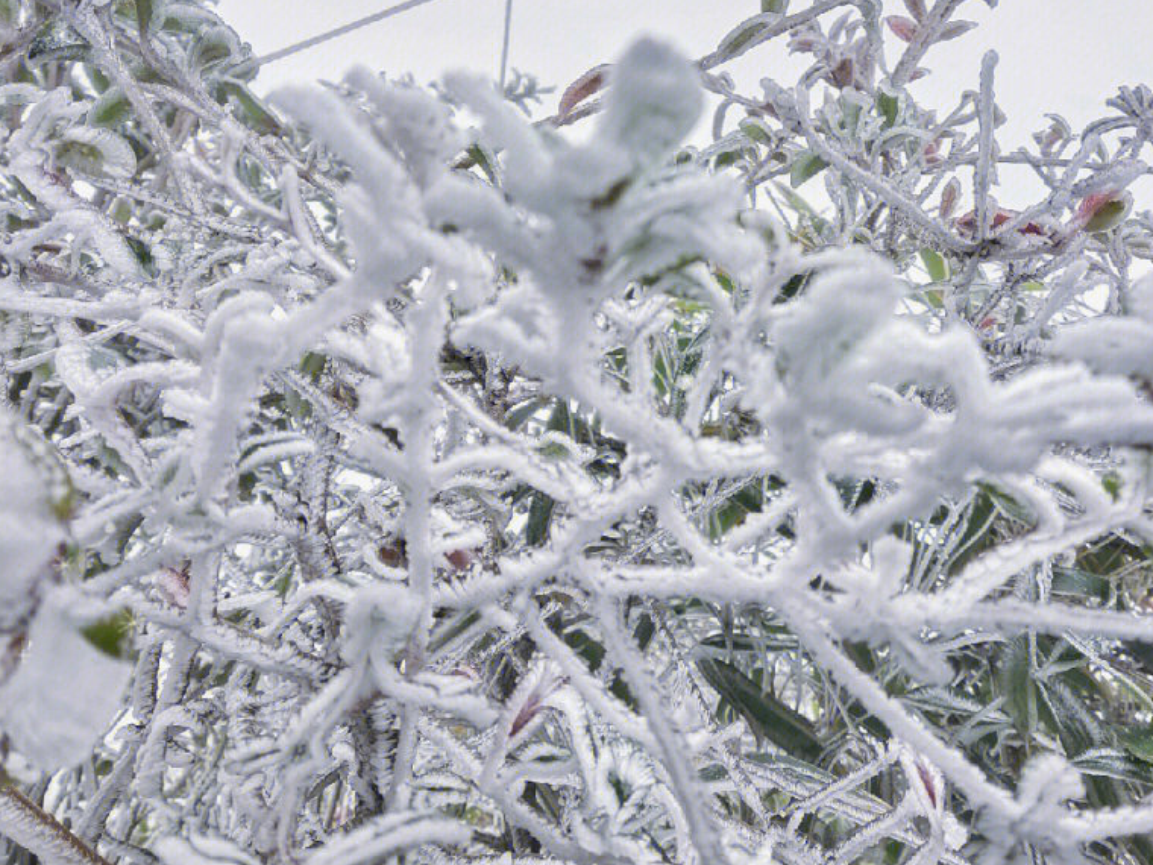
> The green leaf located at <762, 710> less wide than 0.03 m?
yep
